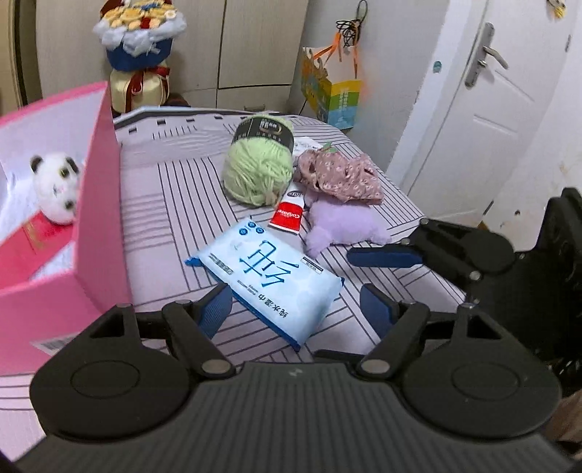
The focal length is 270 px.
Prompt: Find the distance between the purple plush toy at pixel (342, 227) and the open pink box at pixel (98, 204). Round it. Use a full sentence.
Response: Going straight from the purple plush toy at pixel (342, 227) to the open pink box at pixel (98, 204) covers 22 cm.

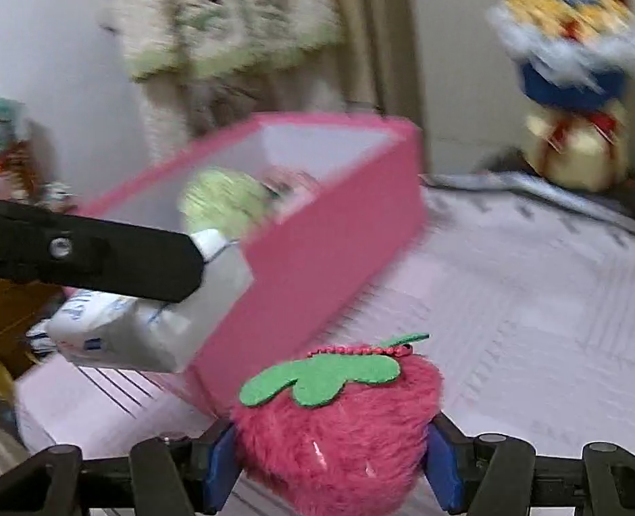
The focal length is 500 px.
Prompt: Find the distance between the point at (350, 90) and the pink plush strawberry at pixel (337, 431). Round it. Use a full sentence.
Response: Going straight from the point at (350, 90) to the pink plush strawberry at pixel (337, 431) covers 140 cm.

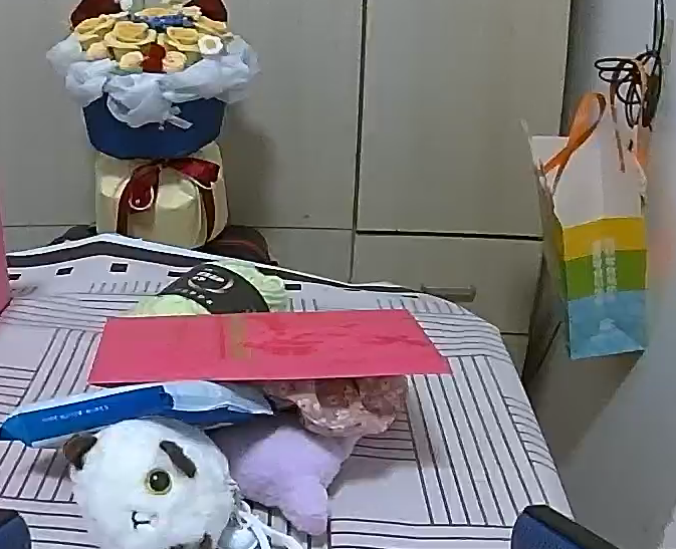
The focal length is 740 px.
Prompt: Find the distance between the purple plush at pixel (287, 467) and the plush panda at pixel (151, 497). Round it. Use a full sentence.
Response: Going straight from the purple plush at pixel (287, 467) to the plush panda at pixel (151, 497) covers 9 cm.

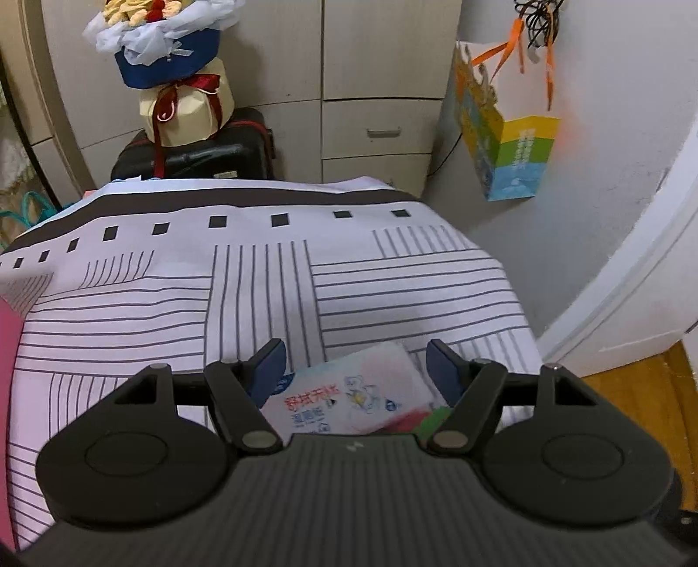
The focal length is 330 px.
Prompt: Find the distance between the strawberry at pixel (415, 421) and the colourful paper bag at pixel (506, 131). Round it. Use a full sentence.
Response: Going straight from the strawberry at pixel (415, 421) to the colourful paper bag at pixel (506, 131) covers 41 cm.

